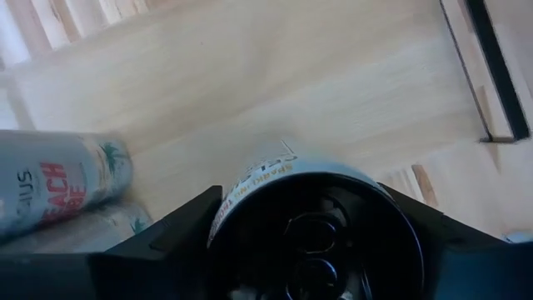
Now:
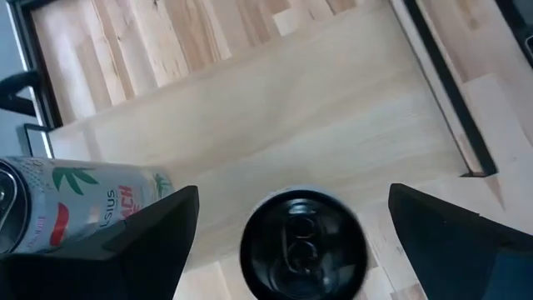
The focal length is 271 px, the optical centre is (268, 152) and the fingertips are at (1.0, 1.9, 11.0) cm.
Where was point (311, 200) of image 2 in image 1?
[330, 188]
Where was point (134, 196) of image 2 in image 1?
[69, 175]
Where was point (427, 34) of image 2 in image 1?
out of view
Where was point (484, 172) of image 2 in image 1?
[513, 136]
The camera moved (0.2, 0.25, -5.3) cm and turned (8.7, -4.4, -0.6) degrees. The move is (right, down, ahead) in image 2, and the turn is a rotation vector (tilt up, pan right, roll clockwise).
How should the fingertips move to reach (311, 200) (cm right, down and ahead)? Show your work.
Match in image 1: (330, 188)
Lens distortion: small
Without the rotation = (330, 188) rotated by (-8.7, 4.4, 0.6) degrees = (354, 233)
Disparity in x = 354 - 311 = 43 px
Pixels from centre = 354 - 268 = 86 px
Depth = (focal length × move right - pixels from centre × move ahead) / disparity = (271 × 0.2 - 86 × (-5.3)) / 43 = (54.2 - (-455.8)) / 43 = 510 / 43 = 11.9 cm
Right of the camera = (x - centre x) × depth / focal length = (311 - 268) × 11.9 / 271 = 1.9 cm
Down from the camera = (y - centre y) × depth / focal length = (200 - 152) × 11.9 / 271 = 2.1 cm
From the fingertips = (right, down, depth) - fingertips = (1.9, 2.1, 11.9) - (1.0, 1.9, 11.0) = (0.9, 0.2, 0.9) cm
Between the fingers? maybe
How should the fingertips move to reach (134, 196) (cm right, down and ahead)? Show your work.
Match in image 1: (69, 175)
Lens distortion: small
Without the rotation = (69, 175) rotated by (-8.7, 4.4, 0.6) degrees = (95, 213)
Disparity in x = 95 - 134 = -39 px
Pixels from centre = 95 - 268 = -173 px
Depth = (focal length × move right - pixels from centre × move ahead) / disparity = (271 × 0.2 - (-173) × (-5.3)) / (-39) = (54.2 - 916.9) / (-39) = -862.7 / (-39) = 22.1 cm
Right of the camera = (x - centre x) × depth / focal length = (134 - 268) × 22.1 / 271 = -10.9 cm
Down from the camera = (y - centre y) × depth / focal length = (196 - 152) × 22.1 / 271 = 3.6 cm
From the fingertips = (right, down, depth) - fingertips = (-10.9, 3.6, 22.1) - (1.0, 1.9, 11.0) = (-11.9, 1.7, 11.1) cm
Between the fingers? no
